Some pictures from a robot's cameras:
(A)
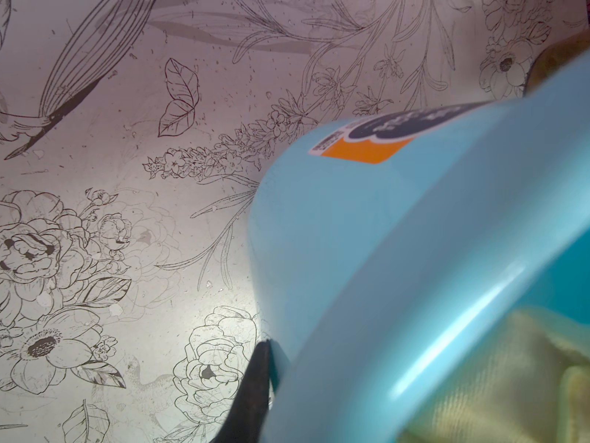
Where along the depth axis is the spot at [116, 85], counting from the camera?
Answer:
209 millimeters, roughly.
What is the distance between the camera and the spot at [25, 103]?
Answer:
It's about 192 millimeters away.
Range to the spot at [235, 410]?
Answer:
65 millimeters or so.
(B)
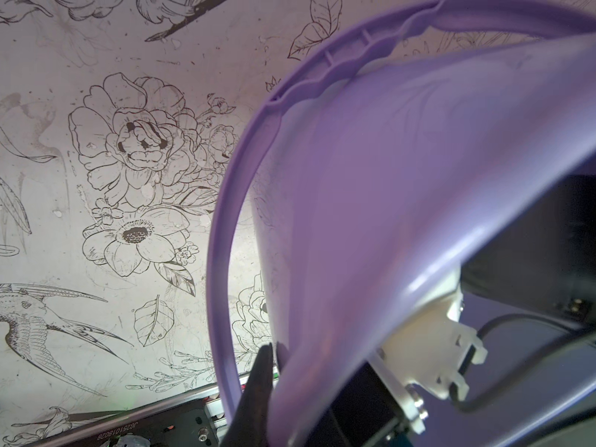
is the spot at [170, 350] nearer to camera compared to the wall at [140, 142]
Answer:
no
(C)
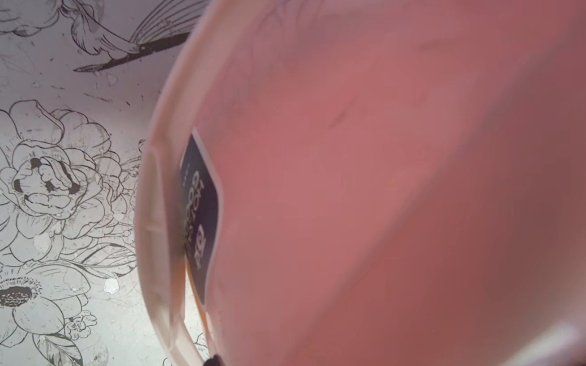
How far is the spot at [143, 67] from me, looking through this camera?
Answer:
Maybe 207 millimeters.
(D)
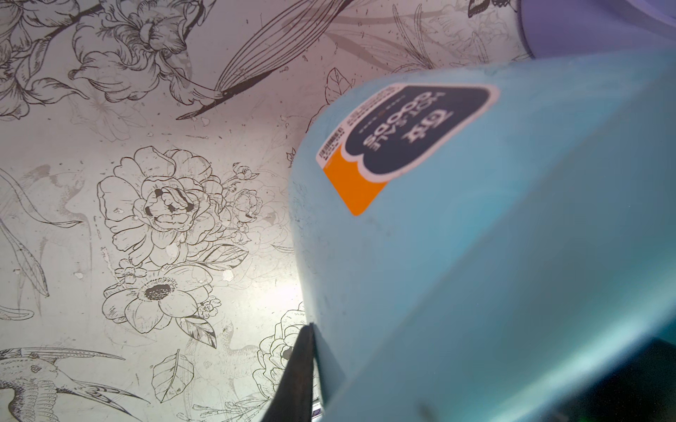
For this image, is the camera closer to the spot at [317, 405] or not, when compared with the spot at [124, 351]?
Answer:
yes
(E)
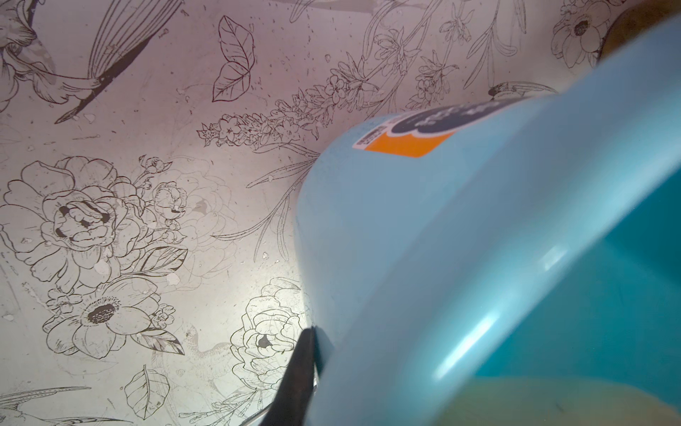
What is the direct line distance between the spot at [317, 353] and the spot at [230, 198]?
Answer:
183 millimeters
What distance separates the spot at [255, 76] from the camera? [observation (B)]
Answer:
Approximately 222 millimeters.
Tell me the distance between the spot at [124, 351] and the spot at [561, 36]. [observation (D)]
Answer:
Estimated: 543 millimeters.
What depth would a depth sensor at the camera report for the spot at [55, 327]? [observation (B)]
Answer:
243 millimeters, roughly.
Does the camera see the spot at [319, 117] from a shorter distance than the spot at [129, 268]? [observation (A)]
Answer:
no
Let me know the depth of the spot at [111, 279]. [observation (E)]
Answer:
Its depth is about 216 millimeters.
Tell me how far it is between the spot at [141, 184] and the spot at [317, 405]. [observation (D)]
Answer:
Best guess: 239 millimeters.
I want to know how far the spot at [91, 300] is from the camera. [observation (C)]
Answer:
Maybe 203 millimeters.
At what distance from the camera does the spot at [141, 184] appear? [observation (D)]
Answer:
It's roughly 218 millimeters from the lens.
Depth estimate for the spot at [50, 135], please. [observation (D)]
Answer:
The camera is 198 millimeters from the spot at [50, 135].
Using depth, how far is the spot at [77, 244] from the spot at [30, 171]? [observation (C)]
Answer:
roughly 57 millimeters
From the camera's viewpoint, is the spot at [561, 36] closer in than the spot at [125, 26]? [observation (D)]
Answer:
no
